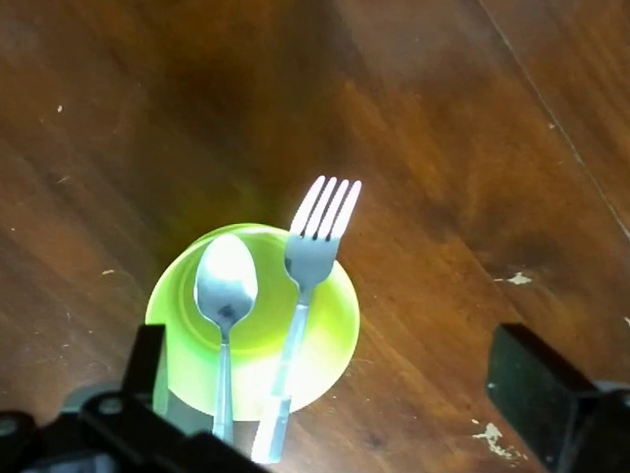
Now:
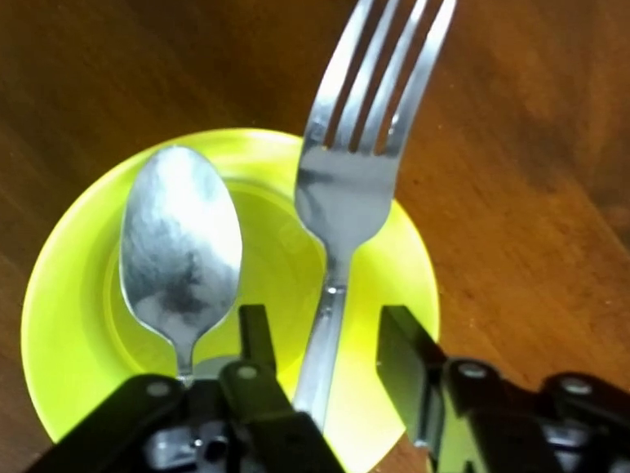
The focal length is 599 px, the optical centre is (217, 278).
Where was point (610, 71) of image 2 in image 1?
[479, 175]
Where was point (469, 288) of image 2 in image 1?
[392, 295]
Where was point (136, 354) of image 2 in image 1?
[200, 330]
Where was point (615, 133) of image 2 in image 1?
[482, 210]
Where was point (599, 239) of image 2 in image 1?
[472, 269]
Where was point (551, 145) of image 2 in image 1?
[443, 216]
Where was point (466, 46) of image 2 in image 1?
[392, 161]
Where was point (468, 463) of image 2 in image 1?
on the gripper
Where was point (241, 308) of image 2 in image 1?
moved
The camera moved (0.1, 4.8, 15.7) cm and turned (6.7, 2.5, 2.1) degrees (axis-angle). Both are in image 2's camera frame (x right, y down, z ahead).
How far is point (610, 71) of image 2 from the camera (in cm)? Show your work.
Same point in image 1: (479, 175)
Lens distortion: small
Without the rotation = (479, 175) rotated by (-6.7, -2.5, -2.1) degrees = (443, 238)
Disparity in x = 443 − 610 = -167 px
Pixels from centre = 443 − 217 = 226 px
Depth = (focal length × move right − pixels from centre × move ahead) ÷ disparity = (599 × 0.1 − 226 × 15.7) ÷ (-167) = (59.9 − 3548.2) ÷ (-167) = -3488.3 ÷ (-167) = 20.9 cm
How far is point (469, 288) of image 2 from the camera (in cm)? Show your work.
Same point in image 1: (392, 295)
Lens distortion: small
Without the rotation = (392, 295) rotated by (-6.7, -2.5, -2.1) degrees = (367, 359)
Disparity in x = 367 − 469 = -102 px
Pixels from centre = 367 − 217 = 150 px
Depth = (focal length × move right − pixels from centre × move ahead) ÷ disparity = (599 × 0.1 − 150 × 15.7) ÷ (-102) = (59.9 − 2355) ÷ (-102) = -2295.1 ÷ (-102) = 22.5 cm
